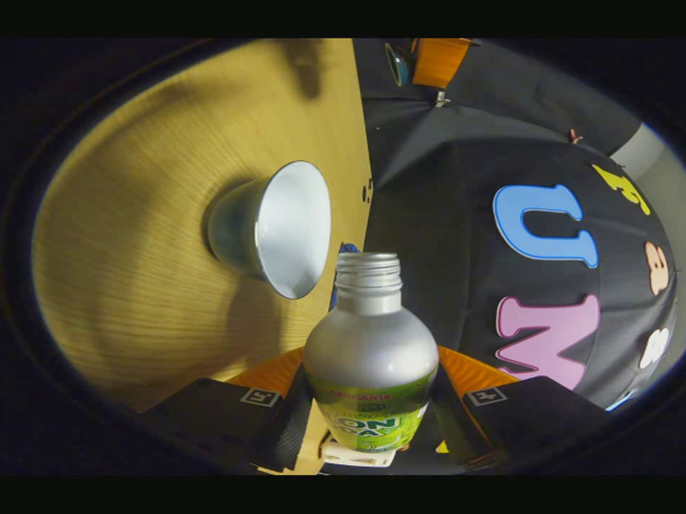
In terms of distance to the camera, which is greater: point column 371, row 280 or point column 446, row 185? Point column 446, row 185
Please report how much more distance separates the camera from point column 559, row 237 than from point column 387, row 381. 11.2 inches
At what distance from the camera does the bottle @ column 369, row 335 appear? 3.4 inches
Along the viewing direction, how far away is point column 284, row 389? 3.1 inches
